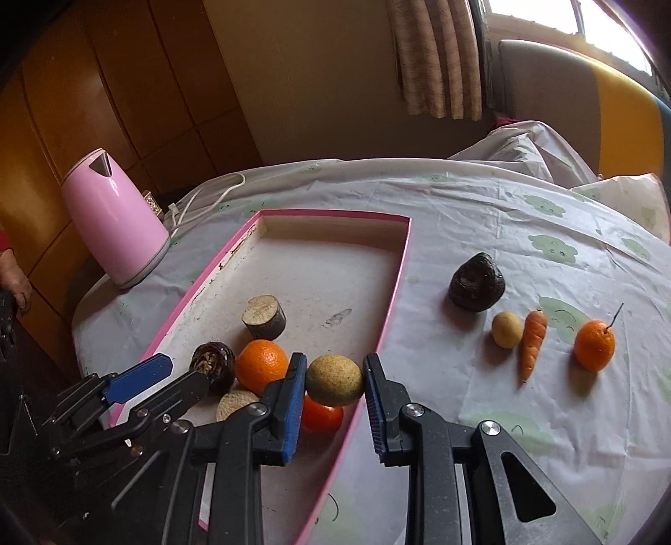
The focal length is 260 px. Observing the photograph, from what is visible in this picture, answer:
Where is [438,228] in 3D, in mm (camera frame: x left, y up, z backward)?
(-116, 72, -265)

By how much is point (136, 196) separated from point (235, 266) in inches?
10.19

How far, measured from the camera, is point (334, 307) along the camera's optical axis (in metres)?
0.219

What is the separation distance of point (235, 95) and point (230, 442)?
1835 millimetres

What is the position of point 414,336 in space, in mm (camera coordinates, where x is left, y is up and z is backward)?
(-62, -33, -189)

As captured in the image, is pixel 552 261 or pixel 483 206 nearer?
pixel 552 261

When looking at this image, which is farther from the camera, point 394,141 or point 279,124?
point 279,124

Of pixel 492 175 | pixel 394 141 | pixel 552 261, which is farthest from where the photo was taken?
pixel 394 141

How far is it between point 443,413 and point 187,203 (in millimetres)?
632

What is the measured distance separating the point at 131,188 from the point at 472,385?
52.0 centimetres

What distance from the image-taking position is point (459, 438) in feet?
0.218

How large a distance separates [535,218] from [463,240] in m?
0.119

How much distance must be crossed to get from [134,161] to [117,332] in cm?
106.4

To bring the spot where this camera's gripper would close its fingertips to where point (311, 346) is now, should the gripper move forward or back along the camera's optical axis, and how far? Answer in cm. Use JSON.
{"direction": "forward", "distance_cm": 6.9}

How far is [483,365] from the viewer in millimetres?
159

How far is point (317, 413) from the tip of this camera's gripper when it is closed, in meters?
0.037

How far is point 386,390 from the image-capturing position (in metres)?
0.090

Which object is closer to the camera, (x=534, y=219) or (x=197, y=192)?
(x=534, y=219)

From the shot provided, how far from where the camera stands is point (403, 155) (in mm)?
1116

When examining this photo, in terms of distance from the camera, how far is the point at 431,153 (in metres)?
1.011

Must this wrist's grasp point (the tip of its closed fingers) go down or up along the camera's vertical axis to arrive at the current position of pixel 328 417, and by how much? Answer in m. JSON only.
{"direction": "down", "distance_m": 0.036}

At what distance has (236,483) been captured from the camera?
0.047 metres

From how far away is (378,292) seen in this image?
8.67 inches

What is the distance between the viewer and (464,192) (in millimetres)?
296

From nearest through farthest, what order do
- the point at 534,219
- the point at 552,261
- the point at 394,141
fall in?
the point at 552,261 → the point at 534,219 → the point at 394,141

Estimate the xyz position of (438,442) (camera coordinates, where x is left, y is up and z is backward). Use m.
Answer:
(-0.030, -0.043, -0.061)

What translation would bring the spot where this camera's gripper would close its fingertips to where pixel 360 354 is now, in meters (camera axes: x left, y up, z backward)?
(-0.019, -0.009, -0.056)
